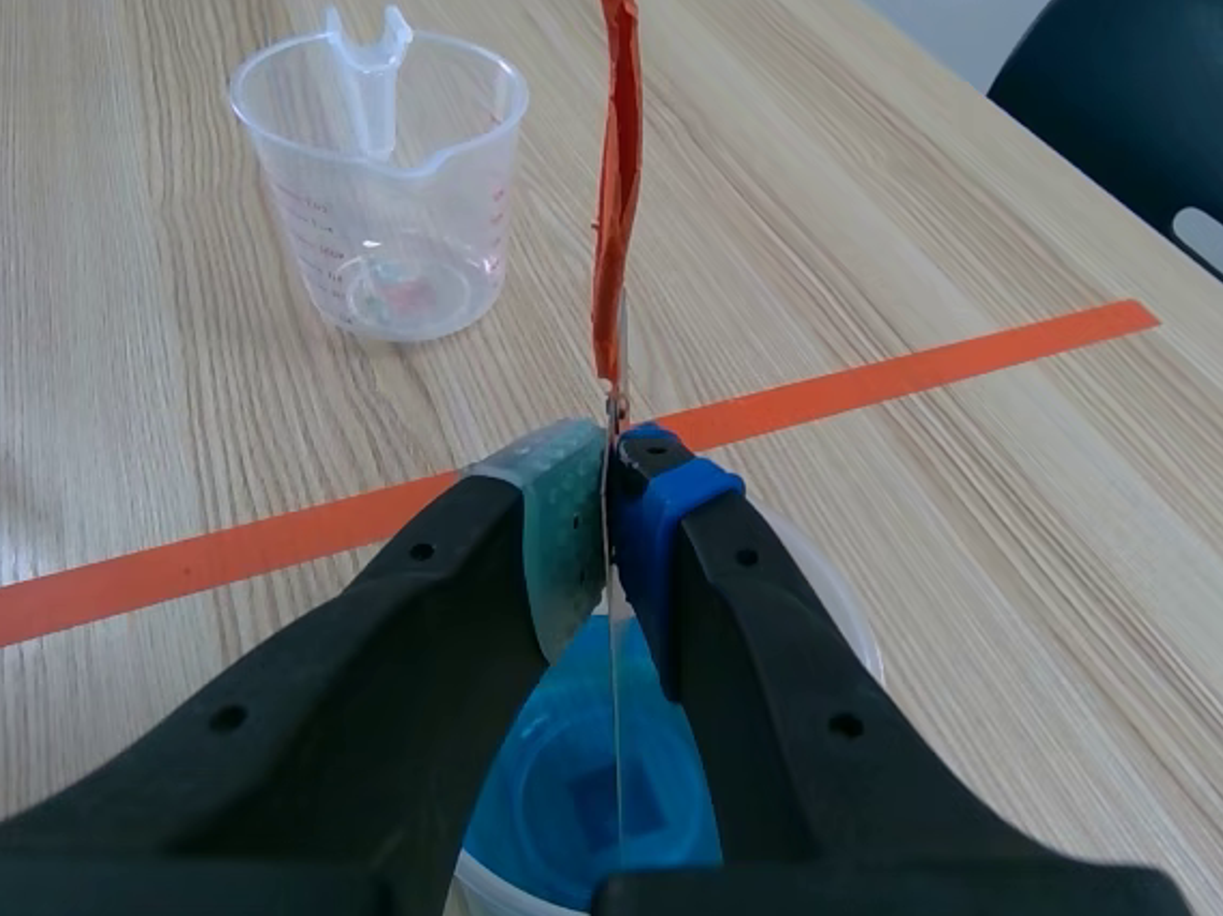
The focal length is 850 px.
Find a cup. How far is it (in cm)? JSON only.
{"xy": [387, 173], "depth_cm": 25.5}
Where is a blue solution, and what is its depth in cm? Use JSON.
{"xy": [572, 788], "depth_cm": 21.9}
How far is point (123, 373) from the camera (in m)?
0.30
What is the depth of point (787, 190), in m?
0.43
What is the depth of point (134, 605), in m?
0.24
